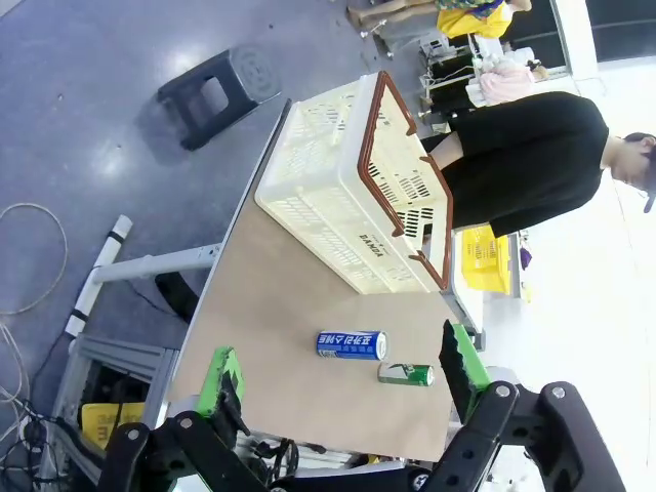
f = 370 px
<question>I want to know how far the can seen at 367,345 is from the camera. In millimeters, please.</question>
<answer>approx. 630 mm</answer>
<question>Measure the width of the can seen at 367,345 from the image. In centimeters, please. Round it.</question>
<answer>approx. 5 cm</answer>
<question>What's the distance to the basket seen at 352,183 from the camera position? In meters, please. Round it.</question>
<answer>approx. 0.47 m</answer>
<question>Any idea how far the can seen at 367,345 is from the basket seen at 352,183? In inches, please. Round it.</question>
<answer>approx. 12 in</answer>
